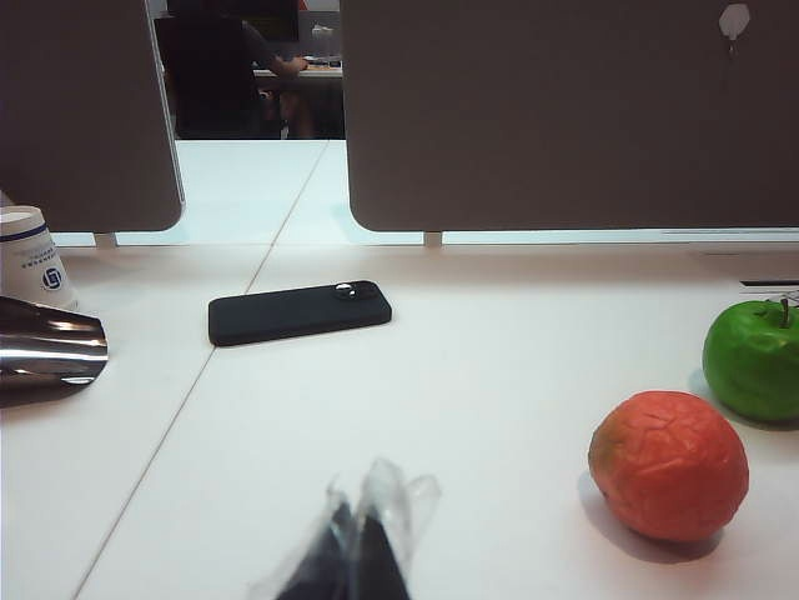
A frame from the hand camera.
1. What's the depth of the apple in this frame, in centimetres? Leave out the unit.
36.6
2. What is the forward (approach-axis) distance from the jaw tips to the orange-red fruit, in centimetres? Leave out the unit.
13.3
3. The orange-red fruit, left or right of the fingertips, and how much, in centimetres?
right by 13.0
4. How far must I translate sideways so my jaws align with the black phone, in centimetres?
left by 9.4
5. How far should I advance the hand so its fingertips are level with the black phone, in centimetres? Leave out the unit.
38.3
6. How much lateral travel brings the tool tip in line with the apple, in centimetres?
right by 22.7
